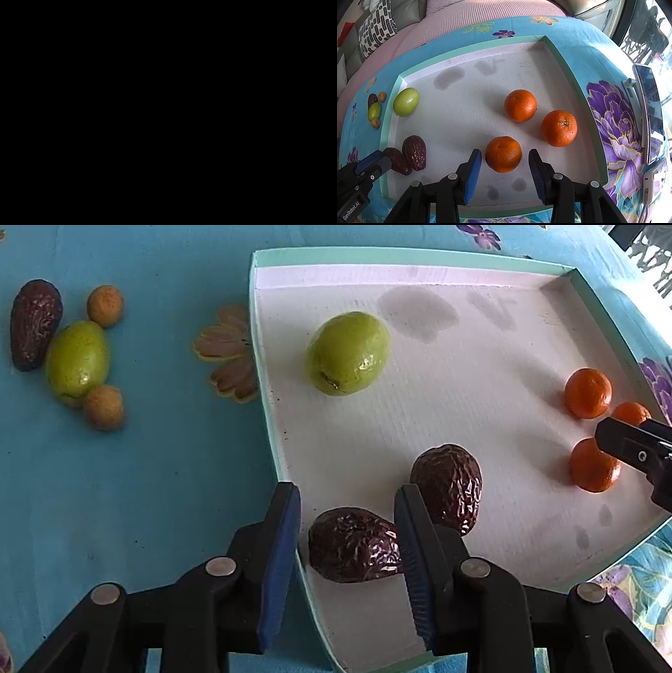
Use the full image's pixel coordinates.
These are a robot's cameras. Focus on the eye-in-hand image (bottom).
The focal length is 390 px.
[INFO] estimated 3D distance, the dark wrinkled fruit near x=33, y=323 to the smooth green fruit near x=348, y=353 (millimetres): 188
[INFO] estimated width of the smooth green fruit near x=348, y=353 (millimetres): 39
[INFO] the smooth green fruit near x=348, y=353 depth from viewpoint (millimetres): 187
